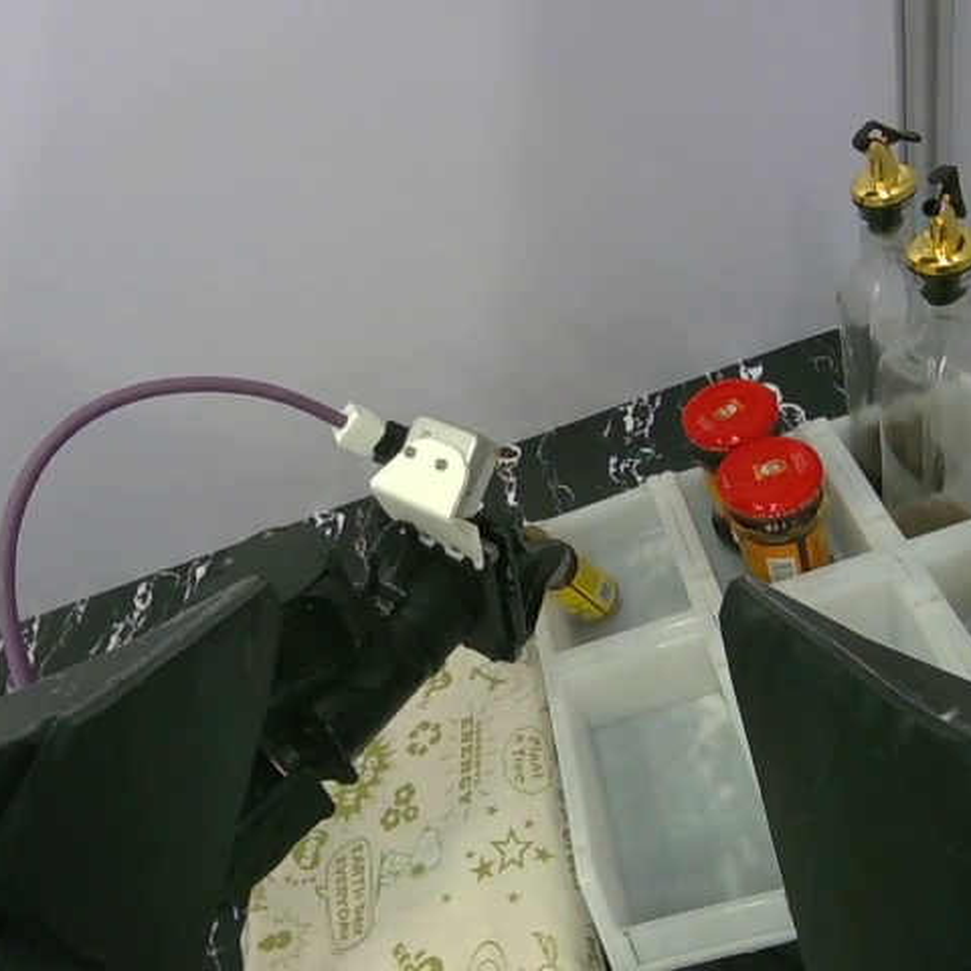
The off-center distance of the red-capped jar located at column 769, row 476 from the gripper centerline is one hundred seventy-three millimetres to the right.
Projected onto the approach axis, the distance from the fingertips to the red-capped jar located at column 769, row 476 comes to two hundred fifty-two millimetres.
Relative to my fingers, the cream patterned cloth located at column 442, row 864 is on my left.
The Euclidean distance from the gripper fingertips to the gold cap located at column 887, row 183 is four hundred twenty-one millimetres.
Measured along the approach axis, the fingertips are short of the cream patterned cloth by sixty-four millimetres.
